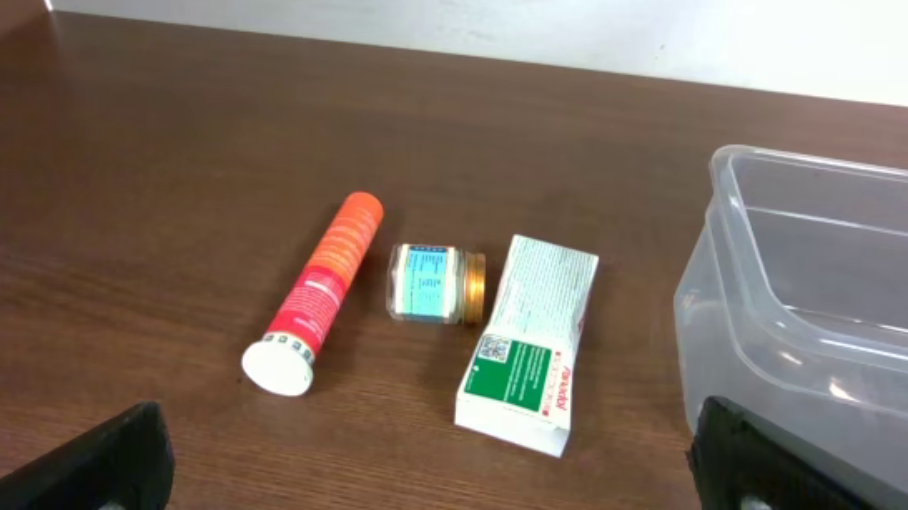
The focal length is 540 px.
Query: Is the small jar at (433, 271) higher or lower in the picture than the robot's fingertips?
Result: Higher.
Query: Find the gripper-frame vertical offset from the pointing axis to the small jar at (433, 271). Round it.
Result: Down: 3 inches.
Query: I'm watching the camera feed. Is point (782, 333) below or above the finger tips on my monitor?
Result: Above.
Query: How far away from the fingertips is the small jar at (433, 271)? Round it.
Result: 7 inches.
